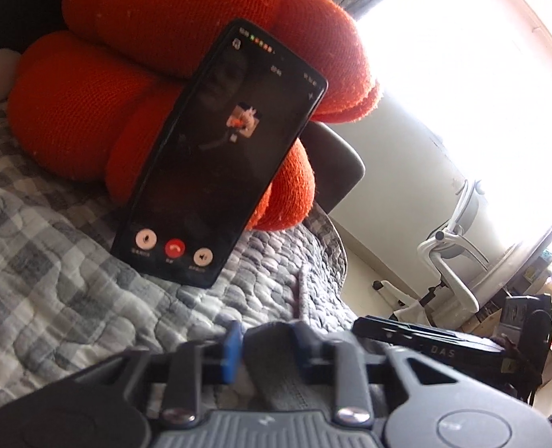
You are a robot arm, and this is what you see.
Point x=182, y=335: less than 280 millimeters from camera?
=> yes
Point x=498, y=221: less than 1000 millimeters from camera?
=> no
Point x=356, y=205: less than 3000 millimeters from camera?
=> yes
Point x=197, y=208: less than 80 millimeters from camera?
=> no
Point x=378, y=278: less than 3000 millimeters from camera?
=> yes
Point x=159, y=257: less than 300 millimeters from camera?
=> yes
